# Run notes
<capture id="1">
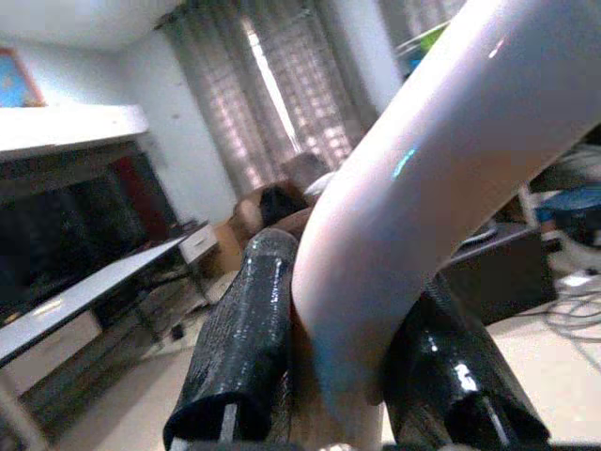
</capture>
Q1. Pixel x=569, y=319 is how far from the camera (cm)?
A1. Around 117.0 cm.

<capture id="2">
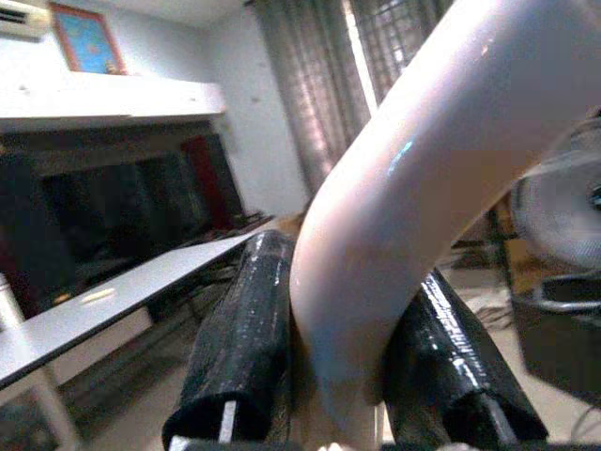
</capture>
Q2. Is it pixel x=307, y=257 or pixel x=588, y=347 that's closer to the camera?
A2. Pixel x=307, y=257 sits closer.

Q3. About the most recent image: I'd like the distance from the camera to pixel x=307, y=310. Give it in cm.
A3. It's 6.4 cm away.

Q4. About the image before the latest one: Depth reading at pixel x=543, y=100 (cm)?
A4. The depth is 7.9 cm.

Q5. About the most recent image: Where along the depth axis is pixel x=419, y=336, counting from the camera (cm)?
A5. The depth is 6.1 cm.

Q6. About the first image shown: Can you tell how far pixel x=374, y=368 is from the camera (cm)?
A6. That's 6.6 cm.

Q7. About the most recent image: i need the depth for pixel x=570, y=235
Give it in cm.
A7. Depth: 98.4 cm.

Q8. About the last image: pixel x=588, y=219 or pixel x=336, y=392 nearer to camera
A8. That would be pixel x=336, y=392.

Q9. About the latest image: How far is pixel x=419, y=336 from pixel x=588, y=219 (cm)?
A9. That's roughly 116.2 cm.

